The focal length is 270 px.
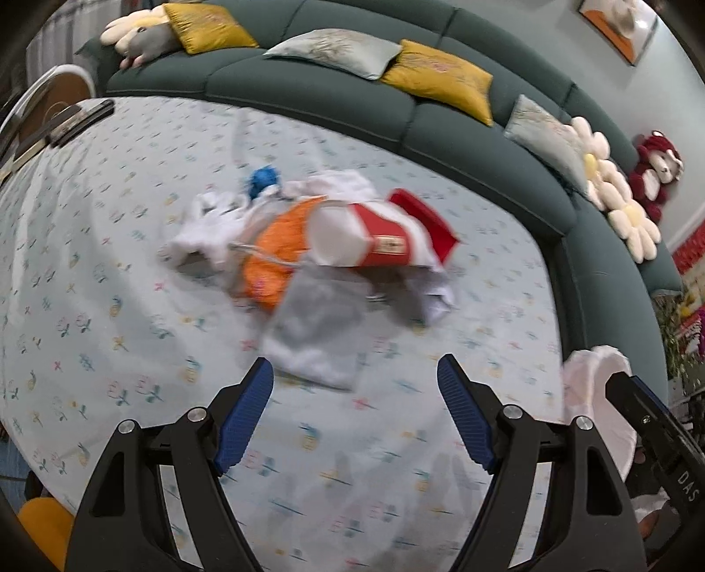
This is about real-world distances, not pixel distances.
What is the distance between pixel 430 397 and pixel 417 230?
0.465ft

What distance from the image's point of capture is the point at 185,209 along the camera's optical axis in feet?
0.784

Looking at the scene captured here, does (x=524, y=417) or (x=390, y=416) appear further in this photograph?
(x=390, y=416)

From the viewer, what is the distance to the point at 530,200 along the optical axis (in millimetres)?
730

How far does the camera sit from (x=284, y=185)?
0.923ft

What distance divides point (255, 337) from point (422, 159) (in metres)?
0.738

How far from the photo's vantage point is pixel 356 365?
20.8 centimetres

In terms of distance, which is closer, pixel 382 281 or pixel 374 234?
pixel 374 234

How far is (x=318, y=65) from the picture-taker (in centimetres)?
69.6

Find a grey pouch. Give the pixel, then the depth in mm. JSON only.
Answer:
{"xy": [317, 339], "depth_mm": 203}

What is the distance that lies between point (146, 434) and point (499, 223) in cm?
47.1

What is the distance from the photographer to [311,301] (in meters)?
0.201

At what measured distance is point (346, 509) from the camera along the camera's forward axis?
14.5 cm

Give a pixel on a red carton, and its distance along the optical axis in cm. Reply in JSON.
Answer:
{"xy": [378, 237], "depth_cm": 19.0}

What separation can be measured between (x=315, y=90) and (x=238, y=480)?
0.883 meters

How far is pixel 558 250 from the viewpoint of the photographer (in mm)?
783

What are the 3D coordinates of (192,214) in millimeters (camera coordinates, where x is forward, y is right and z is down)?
(225, -157, -69)

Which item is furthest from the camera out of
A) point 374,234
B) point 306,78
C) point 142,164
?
point 306,78

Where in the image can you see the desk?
[110, 263]

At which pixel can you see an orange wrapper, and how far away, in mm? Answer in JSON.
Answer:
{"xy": [286, 233], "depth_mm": 224}

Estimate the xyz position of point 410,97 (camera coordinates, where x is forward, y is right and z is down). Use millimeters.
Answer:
(761, 197, -652)
